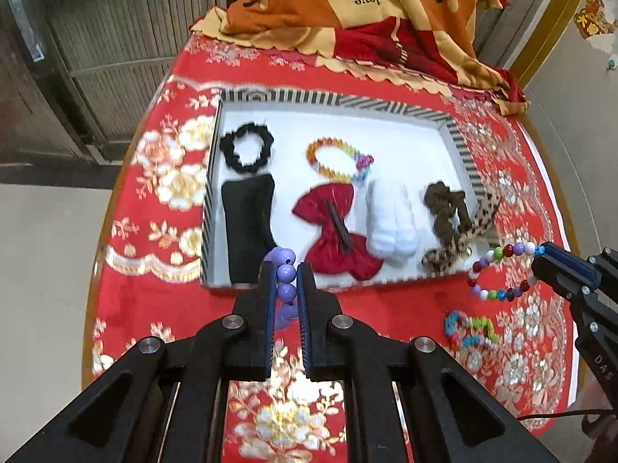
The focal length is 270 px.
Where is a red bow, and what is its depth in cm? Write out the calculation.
Location: (331, 227)
Edges: (315, 187), (349, 273)
Apparent size = √((349 - 315)² + (273 - 187)²) = 92 px
Physical size ≈ 9.2 cm
Distance from the camera = focal length · physical size / apparent size = 270 · 9.2 / 92 = 27.0 cm
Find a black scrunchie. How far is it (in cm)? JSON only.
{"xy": [246, 147], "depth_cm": 30.5}
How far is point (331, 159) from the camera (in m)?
0.309
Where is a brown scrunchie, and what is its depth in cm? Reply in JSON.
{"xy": [445, 205], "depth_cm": 27.7}
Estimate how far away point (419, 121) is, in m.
0.347
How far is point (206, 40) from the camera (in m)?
0.406
